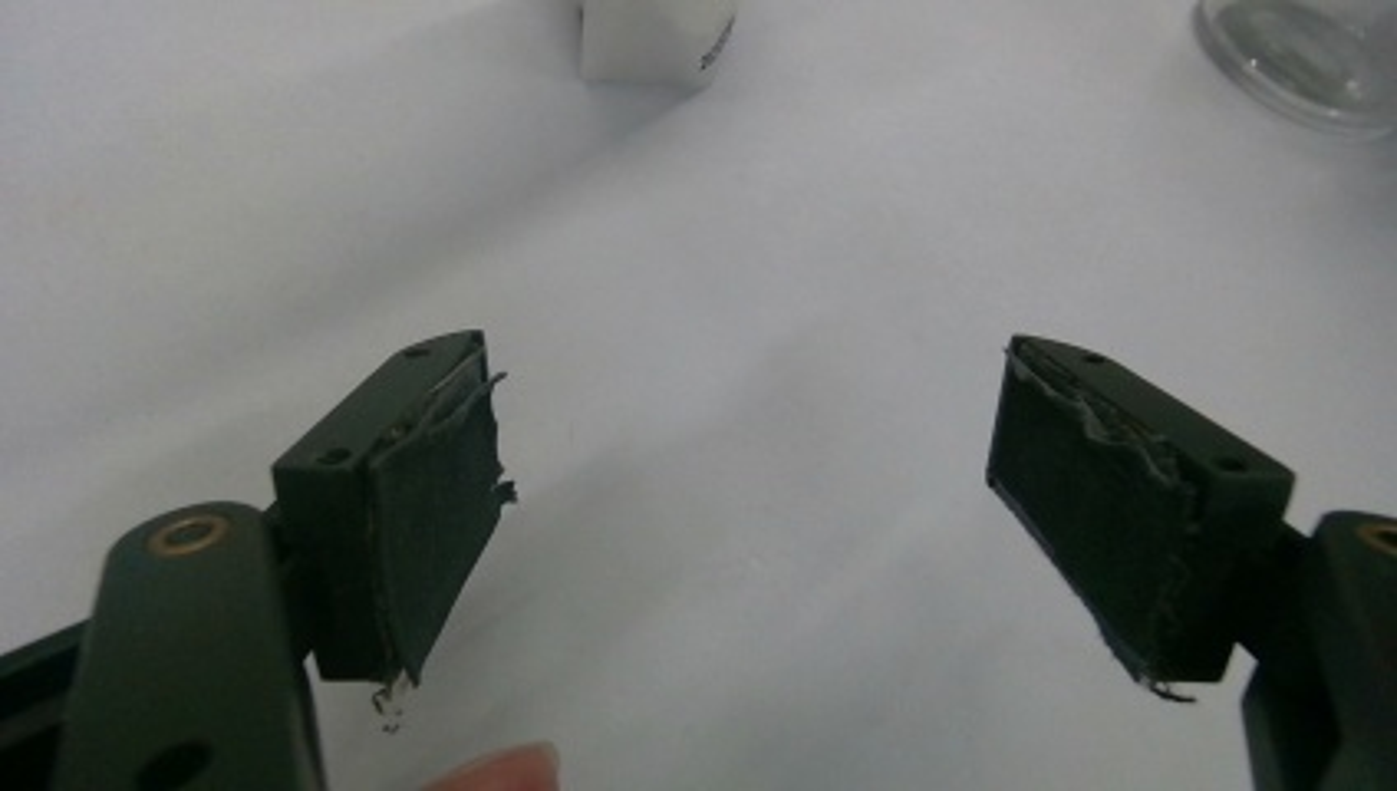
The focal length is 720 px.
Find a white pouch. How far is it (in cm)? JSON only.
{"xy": [654, 41], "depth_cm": 17.2}
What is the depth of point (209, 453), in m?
0.124
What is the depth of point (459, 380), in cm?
8.8
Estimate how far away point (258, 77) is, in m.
0.162
